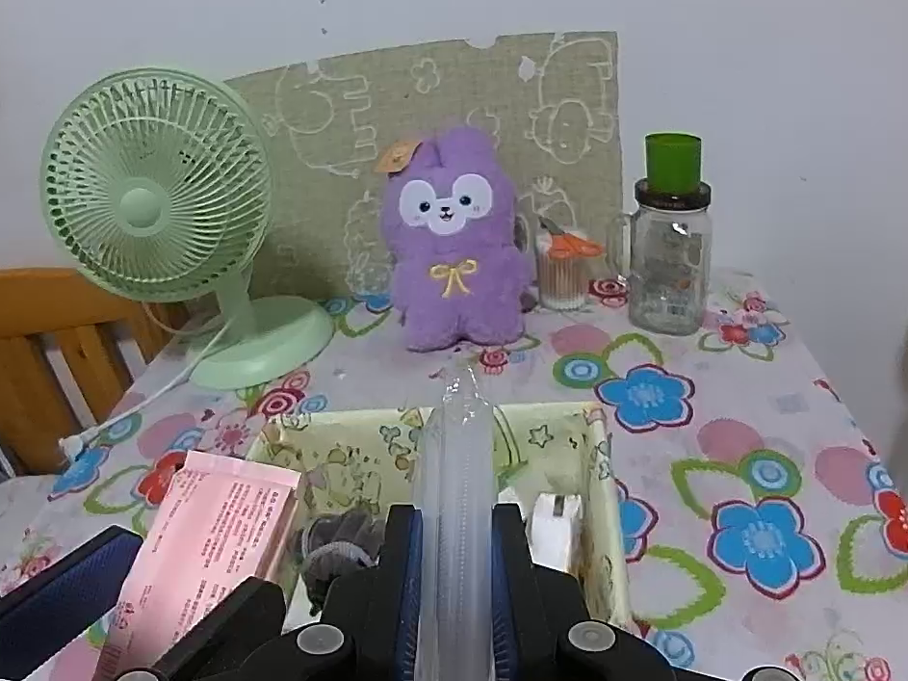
Tapping the pink packet at 217,533 on its left side as the camera sees it: will that move the pink packet at 217,533 away from the purple plush toy? no
In the camera image, which one lacks the other on its left side: the pink packet at 217,533 or the purple plush toy? the pink packet
Suppose the pink packet at 217,533 were placed in the green desk fan's spot. Would it appear larger in the camera image than it does now? no
After exchanging the positions of the purple plush toy and the pink packet at 217,533, would the camera see the pink packet at 217,533 as the nearer of the two? no
For a grab at the centre of this view, which way should the robot correct to get the flowered cloth at 773,541, right or left? right
